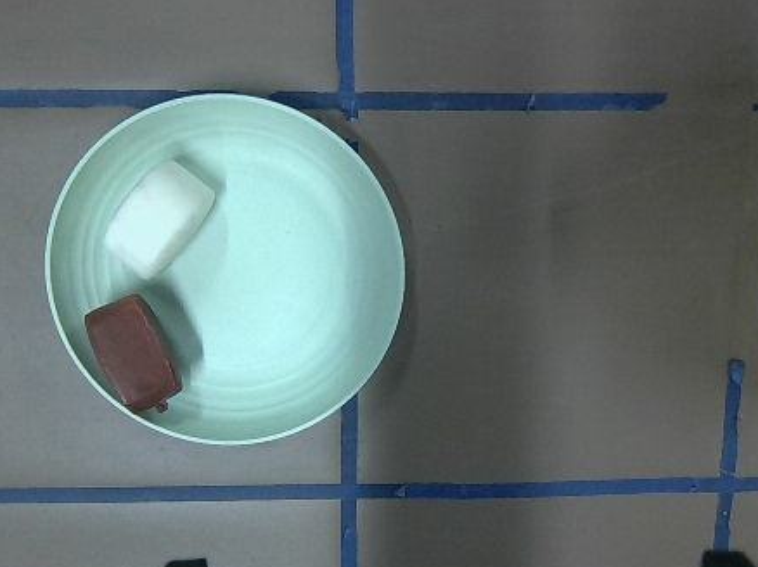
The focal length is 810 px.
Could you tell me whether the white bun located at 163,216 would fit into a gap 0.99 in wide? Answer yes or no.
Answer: No
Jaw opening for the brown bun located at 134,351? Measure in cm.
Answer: 4.0 cm
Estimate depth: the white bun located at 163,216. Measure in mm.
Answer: 453 mm
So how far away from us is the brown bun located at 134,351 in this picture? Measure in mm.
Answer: 455 mm
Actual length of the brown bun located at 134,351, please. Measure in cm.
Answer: 6.7 cm
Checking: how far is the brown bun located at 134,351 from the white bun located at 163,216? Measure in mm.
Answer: 78 mm
